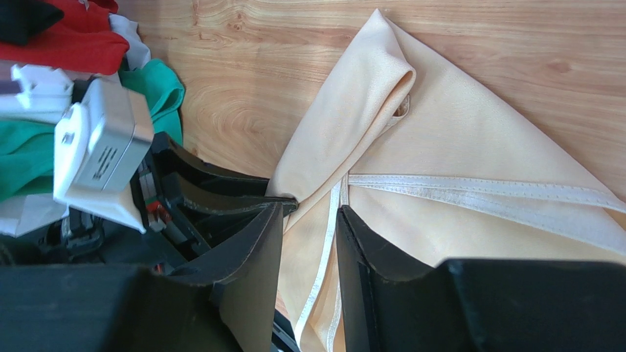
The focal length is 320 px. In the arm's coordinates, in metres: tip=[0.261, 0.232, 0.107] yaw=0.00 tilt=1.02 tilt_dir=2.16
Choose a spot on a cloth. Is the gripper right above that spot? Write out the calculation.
Cloth: pixel (413, 149)
Where the gripper would land: (399, 190)
Error right in the image ≈ 0.010 m
Error up in the image ≈ 0.028 m
Image right, in the arm's axes = (cos(yaw), sin(yaw)) = (cos(0.00), sin(0.00)) = (1.000, 0.000)
Image up, in the arm's axes = (-sin(yaw), cos(yaw)) = (0.000, 1.000)
Move = error right * image right + error up * image up = 0.010 * (1.000, 0.000) + 0.028 * (0.000, 1.000) = (0.010, 0.028) m
Goal = tip + move = (0.261, 0.232) + (0.010, 0.028) = (0.271, 0.260) m
Length of the move = sqrt(0.010^2 + 0.028^2) = 0.030 m
Lined up (within 0.02 m)? 0.030 >= 0.02, so no
